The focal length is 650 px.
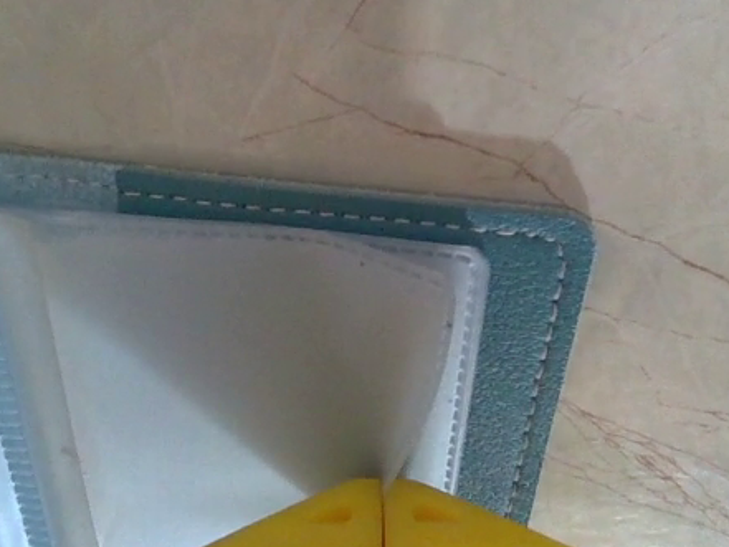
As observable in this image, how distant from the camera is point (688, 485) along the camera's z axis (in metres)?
0.09

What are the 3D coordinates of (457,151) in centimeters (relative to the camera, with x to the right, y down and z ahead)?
(1.1, -1.4, 7.5)

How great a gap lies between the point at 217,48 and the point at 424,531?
0.196 feet

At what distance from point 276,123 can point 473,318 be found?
3.4cm

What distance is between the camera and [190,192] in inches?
3.15

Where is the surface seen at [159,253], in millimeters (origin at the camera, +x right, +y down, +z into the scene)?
(-26, -3, 84)

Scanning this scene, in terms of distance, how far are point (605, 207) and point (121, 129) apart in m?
0.06

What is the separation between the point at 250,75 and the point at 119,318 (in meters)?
0.04

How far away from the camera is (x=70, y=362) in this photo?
0.304 ft

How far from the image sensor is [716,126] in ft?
0.23

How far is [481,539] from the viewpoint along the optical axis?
7.2 centimetres

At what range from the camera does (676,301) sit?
0.08 m

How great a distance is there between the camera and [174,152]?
3.14 inches

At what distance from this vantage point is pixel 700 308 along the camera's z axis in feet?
0.26

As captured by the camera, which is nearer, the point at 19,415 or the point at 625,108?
the point at 625,108

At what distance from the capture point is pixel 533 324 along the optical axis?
0.272ft

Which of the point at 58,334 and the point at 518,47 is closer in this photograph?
the point at 518,47

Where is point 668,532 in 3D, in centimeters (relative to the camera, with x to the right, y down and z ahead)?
(4.6, 3.9, 9.7)
